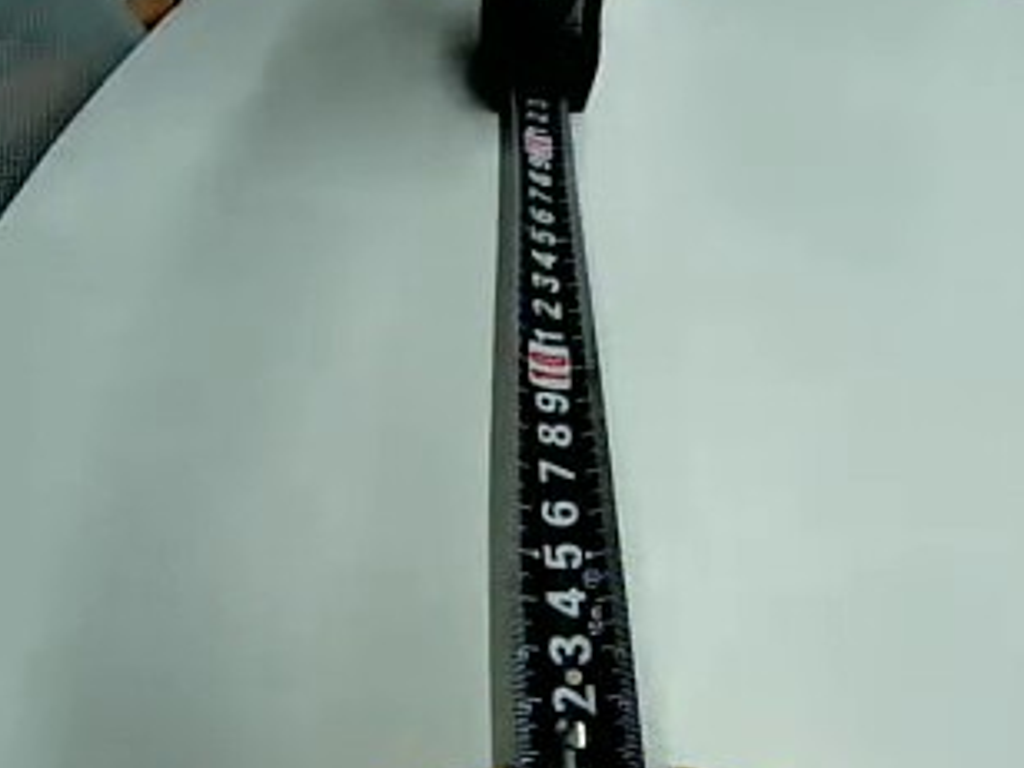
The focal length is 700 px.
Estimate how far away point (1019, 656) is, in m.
0.15
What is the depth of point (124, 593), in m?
0.14
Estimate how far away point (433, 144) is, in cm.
23.7
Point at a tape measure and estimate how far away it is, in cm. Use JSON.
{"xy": [570, 646], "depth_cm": 13.2}
